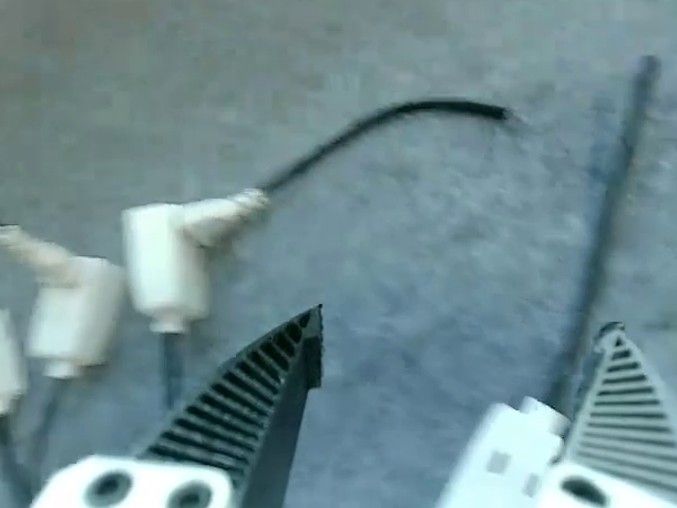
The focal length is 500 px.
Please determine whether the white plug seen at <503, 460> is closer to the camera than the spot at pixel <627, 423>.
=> No.
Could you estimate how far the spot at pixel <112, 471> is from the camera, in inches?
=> 3.0 in.
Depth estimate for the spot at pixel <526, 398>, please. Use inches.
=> 7.4 in.
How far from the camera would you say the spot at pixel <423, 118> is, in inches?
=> 10.0 in.
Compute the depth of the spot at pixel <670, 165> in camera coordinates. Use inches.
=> 8.0 in.
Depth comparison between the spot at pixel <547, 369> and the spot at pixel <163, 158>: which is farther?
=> The spot at pixel <163, 158>.
